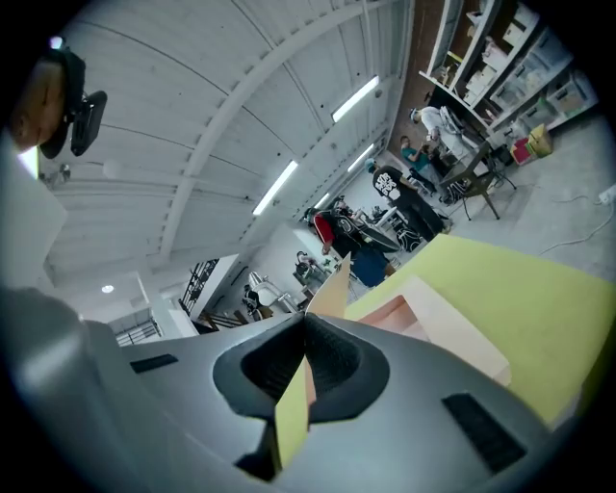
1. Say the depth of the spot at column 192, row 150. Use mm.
1272
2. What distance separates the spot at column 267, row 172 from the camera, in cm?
256.6
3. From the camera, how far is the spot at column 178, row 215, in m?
1.587
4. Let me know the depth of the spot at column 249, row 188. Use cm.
255.9
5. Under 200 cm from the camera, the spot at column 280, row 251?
no
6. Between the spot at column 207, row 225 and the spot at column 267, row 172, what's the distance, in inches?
60.7
